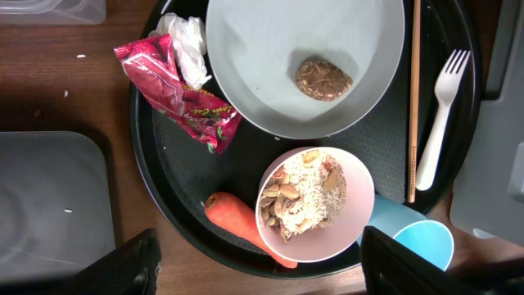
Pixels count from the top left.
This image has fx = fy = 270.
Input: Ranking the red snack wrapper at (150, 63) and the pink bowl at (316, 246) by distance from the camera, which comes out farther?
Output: Looks like the pink bowl.
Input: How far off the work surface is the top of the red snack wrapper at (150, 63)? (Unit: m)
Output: It reaches 0.048 m.
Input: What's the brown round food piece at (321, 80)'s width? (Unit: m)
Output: It's about 0.048 m across.
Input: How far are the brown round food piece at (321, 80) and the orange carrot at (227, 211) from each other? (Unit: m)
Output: ~0.150 m
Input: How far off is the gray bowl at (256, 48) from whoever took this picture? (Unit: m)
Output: I'd estimate 0.249 m.
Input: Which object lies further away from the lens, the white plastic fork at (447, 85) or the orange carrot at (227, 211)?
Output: The white plastic fork, I'd say.
